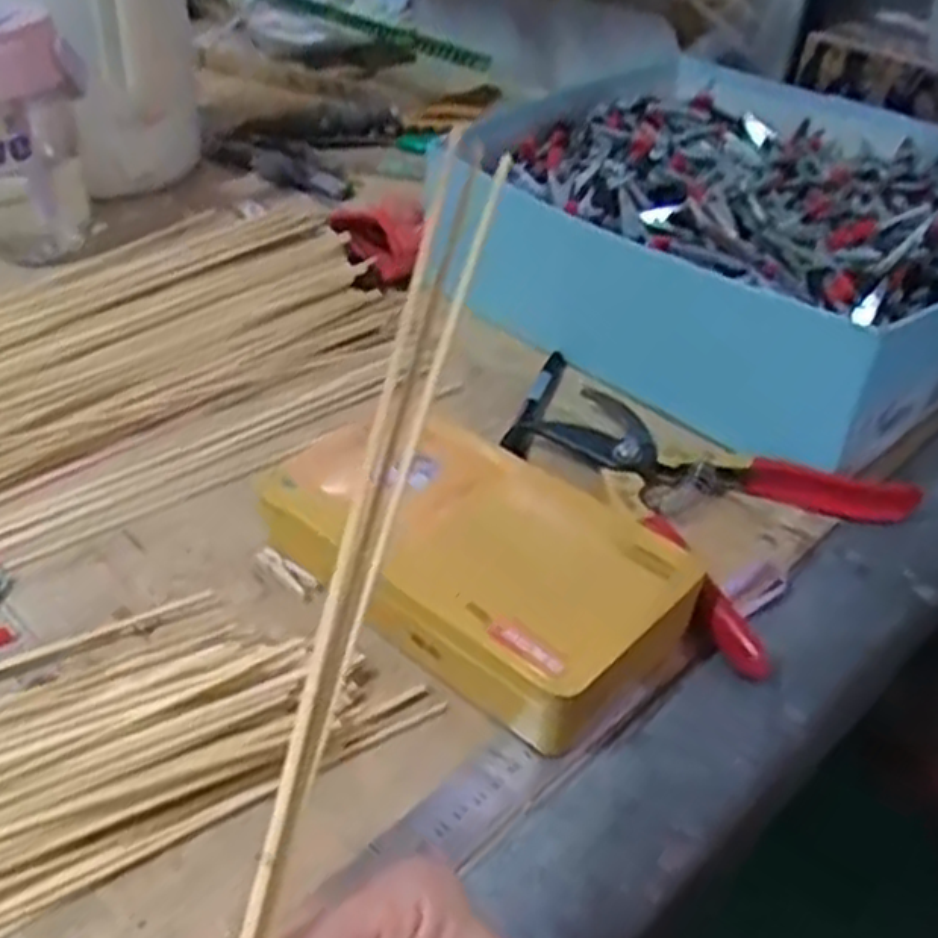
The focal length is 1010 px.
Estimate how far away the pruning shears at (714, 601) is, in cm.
50.5
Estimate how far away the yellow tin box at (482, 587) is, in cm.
45.4
